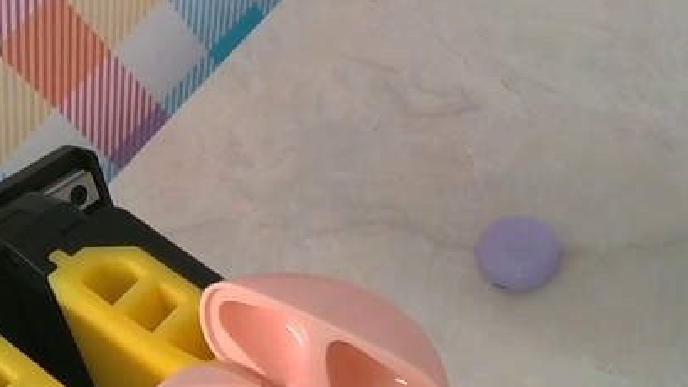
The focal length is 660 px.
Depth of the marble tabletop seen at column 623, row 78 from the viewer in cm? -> That's 46.0cm.
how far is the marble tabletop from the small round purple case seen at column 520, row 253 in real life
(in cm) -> Around 16.4cm.
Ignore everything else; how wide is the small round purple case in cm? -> Looks like 5.1cm.
